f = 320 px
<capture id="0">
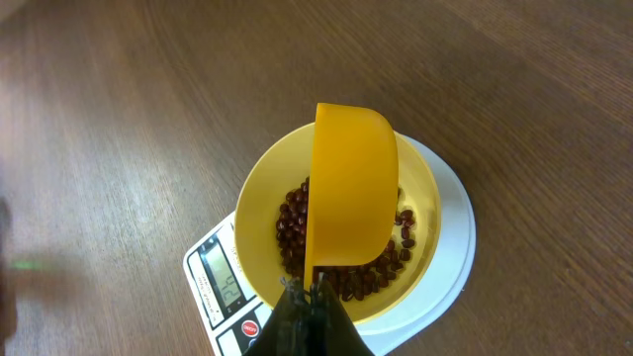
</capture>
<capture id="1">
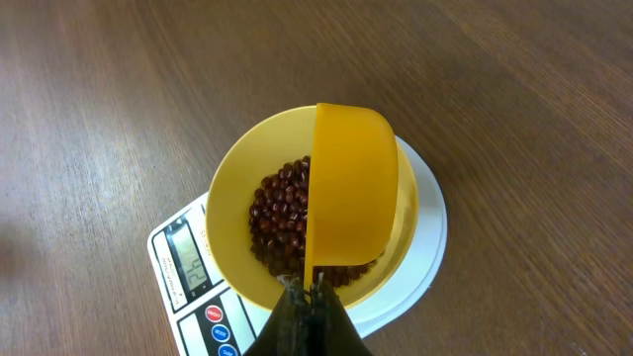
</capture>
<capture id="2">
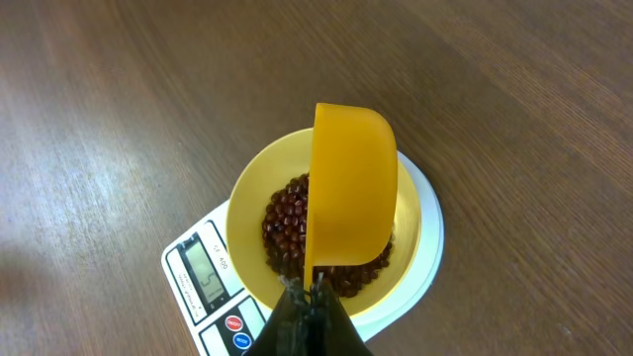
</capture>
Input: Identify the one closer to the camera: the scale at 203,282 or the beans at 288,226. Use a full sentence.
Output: When the scale at 203,282 and the beans at 288,226 are compared by distance to the camera, the closer is the beans.
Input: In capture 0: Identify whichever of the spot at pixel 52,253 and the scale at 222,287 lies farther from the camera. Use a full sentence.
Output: In terms of distance to the camera, between the spot at pixel 52,253 and the scale at 222,287 the larger belongs to the spot at pixel 52,253.
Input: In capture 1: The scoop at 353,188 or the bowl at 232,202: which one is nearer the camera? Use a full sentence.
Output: Between the scoop at 353,188 and the bowl at 232,202, the lens is nearest to the scoop.
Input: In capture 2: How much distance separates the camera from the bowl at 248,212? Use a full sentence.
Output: Looking through the camera, the bowl at 248,212 is about 21.9 cm away.
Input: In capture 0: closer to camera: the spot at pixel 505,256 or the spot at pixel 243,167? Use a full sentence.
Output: Of the spot at pixel 505,256 and the spot at pixel 243,167, the camera is closer to the spot at pixel 505,256.
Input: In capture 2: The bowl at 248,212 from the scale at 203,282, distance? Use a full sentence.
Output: A string stretched from the bowl at 248,212 to the scale at 203,282 would measure 9.1 cm.
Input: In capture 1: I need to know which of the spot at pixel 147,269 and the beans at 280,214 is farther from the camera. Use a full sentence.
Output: Between the beans at 280,214 and the spot at pixel 147,269, the one that lies farther from the camera is the spot at pixel 147,269.
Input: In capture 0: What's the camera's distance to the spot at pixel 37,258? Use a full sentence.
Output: The estimated depth of the spot at pixel 37,258 from the camera is 37.2 cm.
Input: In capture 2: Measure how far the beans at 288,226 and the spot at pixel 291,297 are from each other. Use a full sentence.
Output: The segment joining the beans at 288,226 and the spot at pixel 291,297 has a length of 14.7 cm.
